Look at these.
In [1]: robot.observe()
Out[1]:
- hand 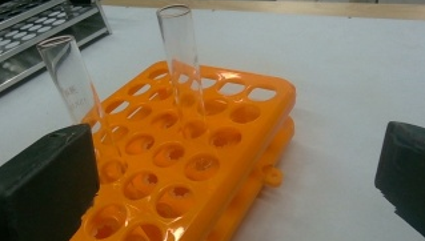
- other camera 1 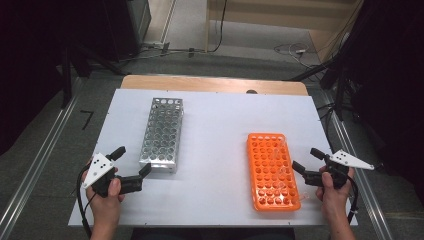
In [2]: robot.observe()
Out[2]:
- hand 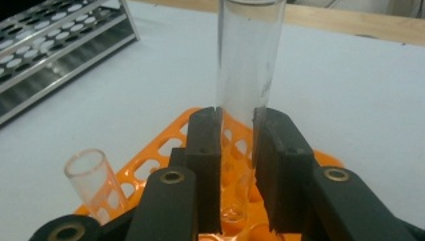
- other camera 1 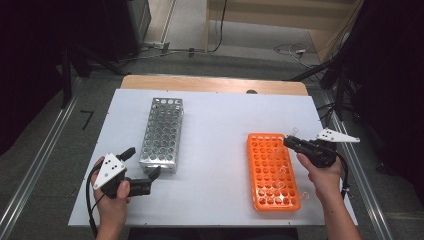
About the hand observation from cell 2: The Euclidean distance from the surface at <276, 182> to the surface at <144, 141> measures 21.6 centimeters.
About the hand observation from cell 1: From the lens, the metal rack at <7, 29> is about 37.1 centimeters away.
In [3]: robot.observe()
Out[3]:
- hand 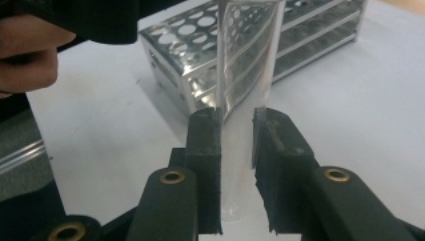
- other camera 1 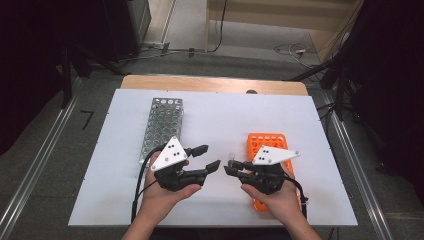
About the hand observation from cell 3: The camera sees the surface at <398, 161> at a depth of 25.1 centimeters.
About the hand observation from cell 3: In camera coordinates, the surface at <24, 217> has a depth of 31.9 centimeters.
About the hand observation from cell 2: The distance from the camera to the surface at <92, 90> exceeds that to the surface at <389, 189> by 16.6 centimeters.
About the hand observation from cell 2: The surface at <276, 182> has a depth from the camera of 7.8 centimeters.
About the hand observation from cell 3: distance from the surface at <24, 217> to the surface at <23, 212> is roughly 0.8 centimeters
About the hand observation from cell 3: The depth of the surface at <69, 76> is 40.2 centimeters.
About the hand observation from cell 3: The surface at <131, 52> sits 42.2 centimeters from the camera.
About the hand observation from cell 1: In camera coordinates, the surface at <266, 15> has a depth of 41.1 centimeters.
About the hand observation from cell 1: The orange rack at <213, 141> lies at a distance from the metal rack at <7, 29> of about 35.7 centimeters.
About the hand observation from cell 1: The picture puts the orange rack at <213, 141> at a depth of 16.0 centimeters.
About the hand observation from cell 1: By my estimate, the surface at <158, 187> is 13.9 centimeters from the camera.
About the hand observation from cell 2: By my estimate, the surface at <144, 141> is 27.8 centimeters from the camera.
